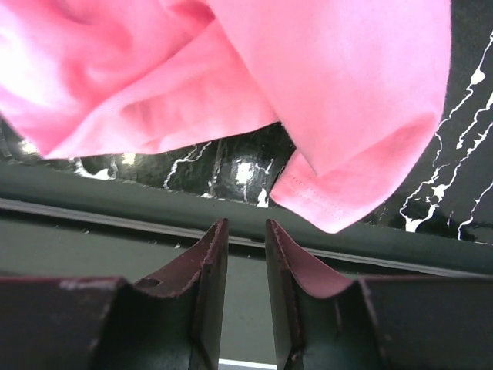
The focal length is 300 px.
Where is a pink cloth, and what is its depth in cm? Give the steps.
Pixel: (74, 103)
Edge pixels: (5, 116), (440, 116)
Apparent size = 440 - 5 = 435 px
Actual size ≈ 19.5 cm
Depth = focal length * actual size / apparent size = 300 * 19.5 / 435 = 13.4 cm
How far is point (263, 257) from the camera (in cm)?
21.9
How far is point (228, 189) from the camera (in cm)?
19.1
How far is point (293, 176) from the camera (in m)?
0.176
